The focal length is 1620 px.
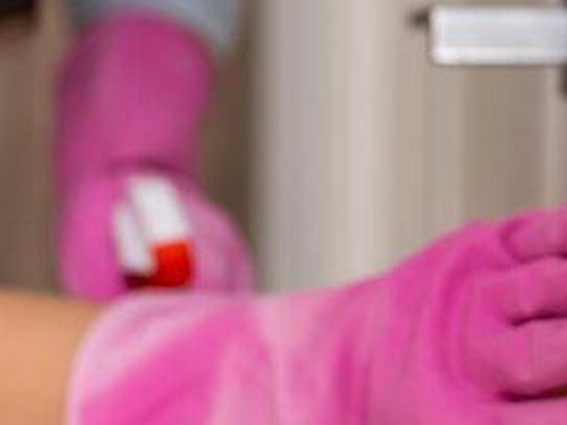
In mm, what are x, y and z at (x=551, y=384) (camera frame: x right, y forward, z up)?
(75, 451, -48)

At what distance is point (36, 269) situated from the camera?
4.79 ft

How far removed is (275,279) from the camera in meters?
1.06

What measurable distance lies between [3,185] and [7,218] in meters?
0.03

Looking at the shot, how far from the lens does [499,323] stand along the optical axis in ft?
1.57

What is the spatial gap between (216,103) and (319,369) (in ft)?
2.89

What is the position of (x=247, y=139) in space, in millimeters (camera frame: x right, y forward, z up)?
(-31, 1421, 64)

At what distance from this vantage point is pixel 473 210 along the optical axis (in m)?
0.71

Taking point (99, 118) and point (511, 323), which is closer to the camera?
point (511, 323)

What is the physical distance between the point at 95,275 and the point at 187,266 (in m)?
0.10

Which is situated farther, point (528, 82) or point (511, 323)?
point (528, 82)

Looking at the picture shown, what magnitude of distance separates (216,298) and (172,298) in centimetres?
2

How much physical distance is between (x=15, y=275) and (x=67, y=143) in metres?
0.44

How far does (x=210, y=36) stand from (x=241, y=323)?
0.52m

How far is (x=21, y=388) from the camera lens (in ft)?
2.07

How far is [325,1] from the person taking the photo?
0.85m

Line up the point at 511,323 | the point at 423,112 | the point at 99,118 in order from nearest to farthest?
the point at 511,323, the point at 423,112, the point at 99,118

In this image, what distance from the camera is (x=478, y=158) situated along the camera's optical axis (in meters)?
0.71

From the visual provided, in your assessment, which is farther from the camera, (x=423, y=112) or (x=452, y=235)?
(x=423, y=112)

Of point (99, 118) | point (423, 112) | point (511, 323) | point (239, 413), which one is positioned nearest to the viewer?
point (511, 323)

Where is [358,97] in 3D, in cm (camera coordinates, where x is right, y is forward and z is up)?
(4, 79, 6)

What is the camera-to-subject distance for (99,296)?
0.92 m

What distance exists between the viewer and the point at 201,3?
107cm
